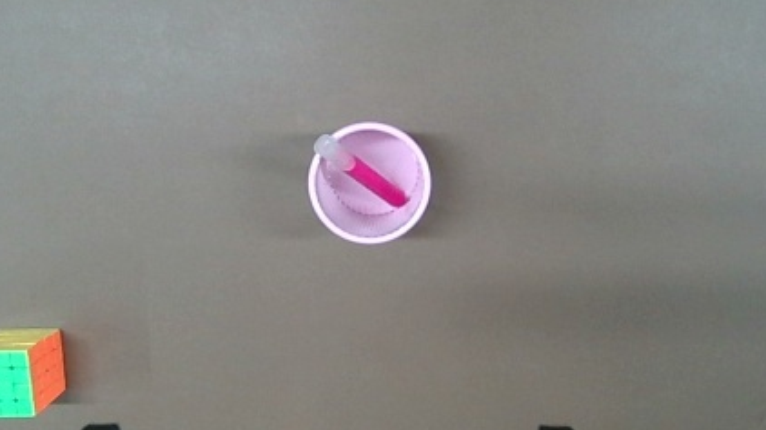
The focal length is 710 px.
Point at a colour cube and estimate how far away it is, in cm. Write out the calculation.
Position in the image: (13, 371)
Edge pixels: (12, 329), (12, 416)
Span in pixels = 416 - 329 = 87 px
Real span ≈ 7.7 cm
Distance from the camera = focal length * real span / span in pixels = 710 * 7.7 / 87 = 62.8 cm
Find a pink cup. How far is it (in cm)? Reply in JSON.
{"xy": [356, 215], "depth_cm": 59.7}
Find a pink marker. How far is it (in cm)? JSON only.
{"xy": [327, 147], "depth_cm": 51.4}
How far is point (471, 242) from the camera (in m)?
0.620
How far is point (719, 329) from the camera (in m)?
0.625
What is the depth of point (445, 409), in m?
0.642
